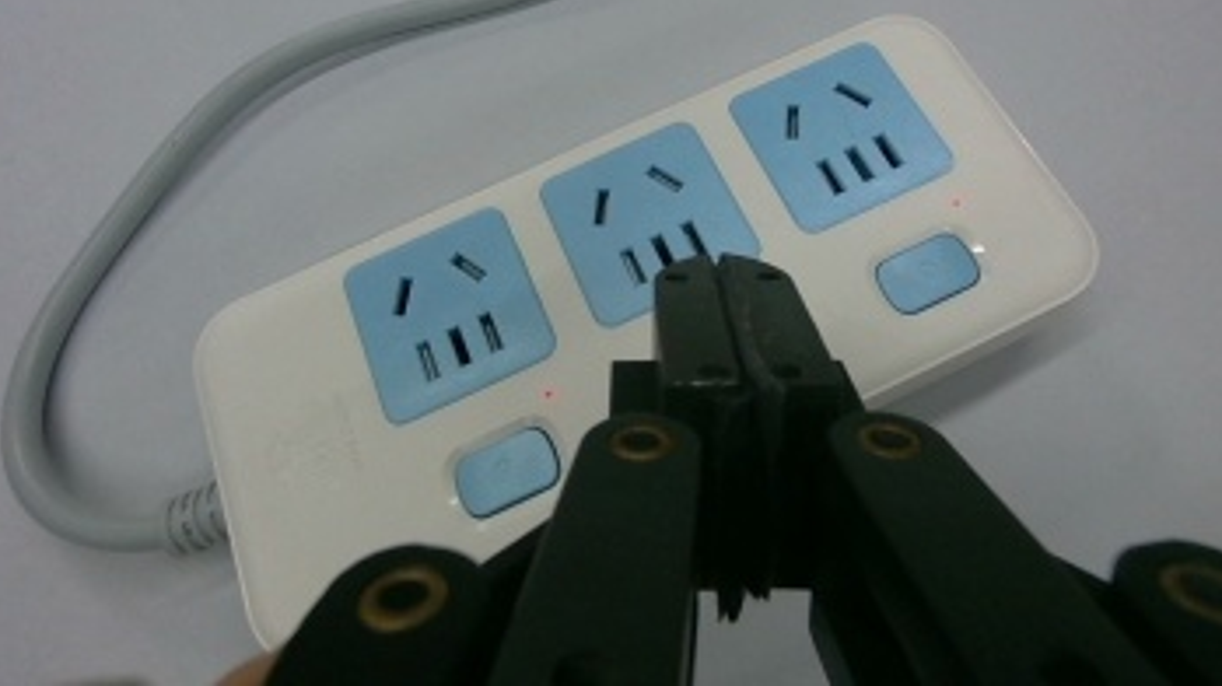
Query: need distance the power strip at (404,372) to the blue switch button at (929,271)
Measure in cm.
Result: The distance is about 10.0 cm.
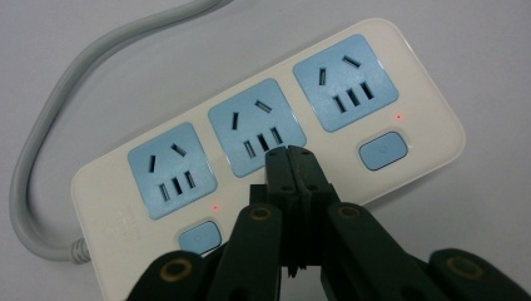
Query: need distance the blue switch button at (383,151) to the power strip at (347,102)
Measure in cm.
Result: The distance is about 2.5 cm.
